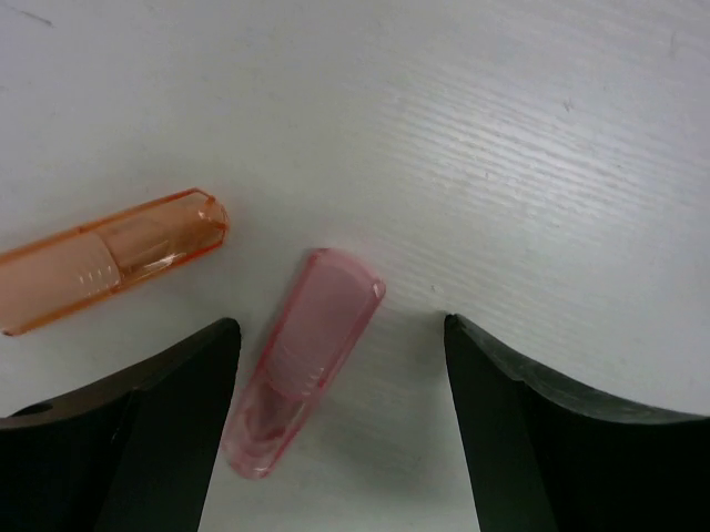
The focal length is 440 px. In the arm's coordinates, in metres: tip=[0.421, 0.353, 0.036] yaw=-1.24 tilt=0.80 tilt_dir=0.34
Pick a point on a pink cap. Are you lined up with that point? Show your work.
Pink cap: at (336, 296)
Going straight down, the gripper lands at: (341, 325)
Gap right in the picture ≈ -0.002 m
Gap up in the picture ≈ 0.010 m
Picture right, in the arm's axes = (cos(yaw), sin(yaw)) = (cos(-1.24), sin(-1.24)) = (0.325, -0.946)
Picture up, in the arm's axes = (-sin(yaw), cos(yaw)) = (0.946, 0.325)
Move = gap right · picture right + gap up · picture up = -0.002 · (0.325, -0.946) + 0.010 · (0.946, 0.325) = (0.009, 0.005) m
Target = tip + move = (0.421, 0.353) + (0.009, 0.005) = (0.430, 0.358) m
Length of the move = √(0.009² + 0.005²) = 0.010 m
Lined up (within 0.02 m)? 0.010 < 0.02, so yes
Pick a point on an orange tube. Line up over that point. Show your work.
Orange tube: at (64, 272)
Going straight down, the gripper lands at: (341, 325)
Gap right in the picture ≈ -0.087 m
Gap up in the picture ≈ 0.020 m
Picture right, in the arm's axes = (cos(yaw), sin(yaw)) = (cos(-1.24), sin(-1.24)) = (0.325, -0.946)
Picture up, in the arm's axes = (-sin(yaw), cos(yaw)) = (0.946, 0.325)
Move = gap right · picture right + gap up · picture up = -0.087 · (0.325, -0.946) + 0.020 · (0.946, 0.325) = (-0.009, 0.089) m
Target = tip + move = (0.421, 0.353) + (-0.009, 0.089) = (0.412, 0.442) m
Length of the move = √((-0.009)² + 0.089²) = 0.089 m
Already lined up (within 0.02 m)? 0.089 ≥ 0.02, so no
